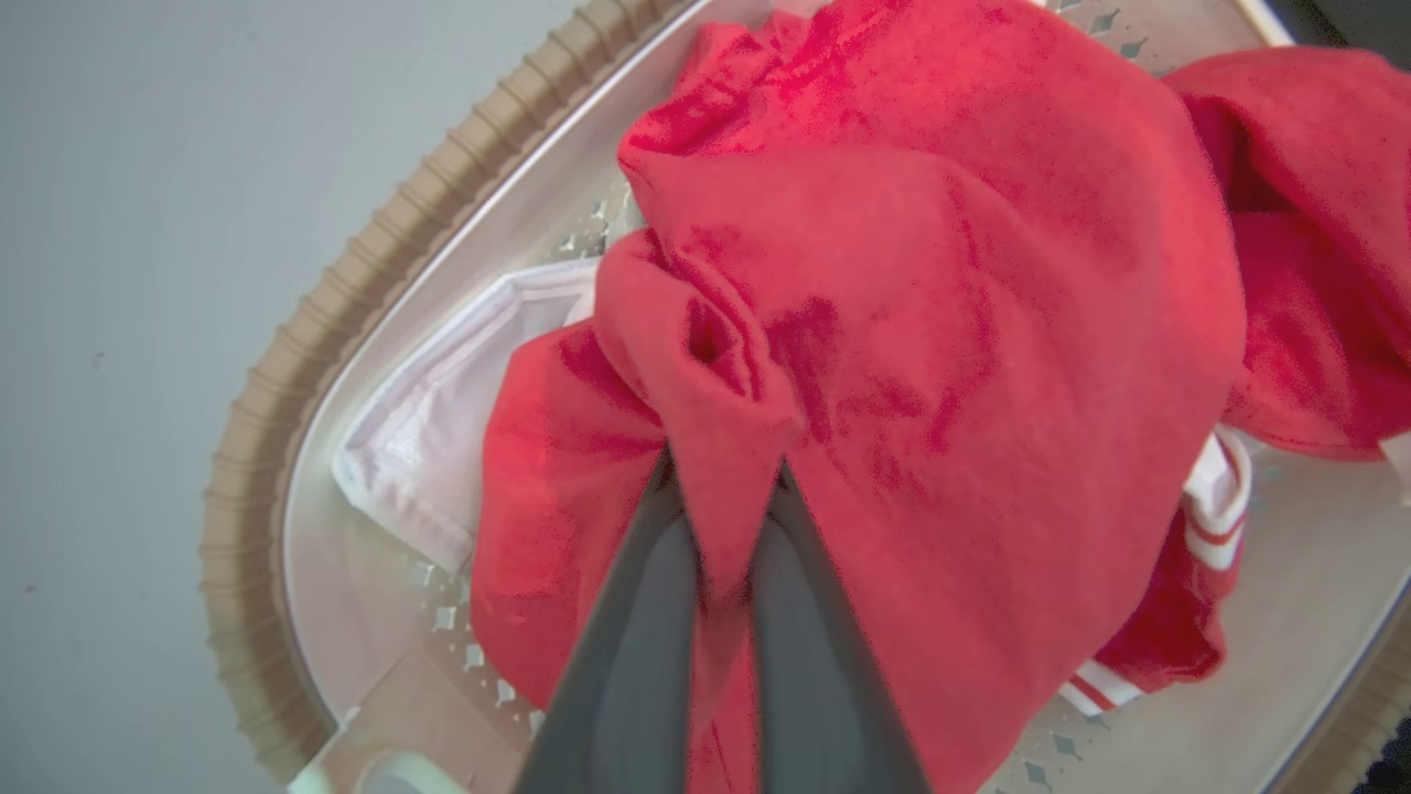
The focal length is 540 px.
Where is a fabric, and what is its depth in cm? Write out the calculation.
Pixel: (409, 450)
Edge pixels: (389, 530), (508, 274)
Apparent span = √((508 - 389)² + (530 - 274)²) = 282 px
Actual span ≈ 6.7 cm
Distance from the camera = focal length · actual span / apparent span = 540 · 6.7 / 282 = 12.8 cm
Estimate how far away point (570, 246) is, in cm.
14.5
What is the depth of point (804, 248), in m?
0.106
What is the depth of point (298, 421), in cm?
10.2
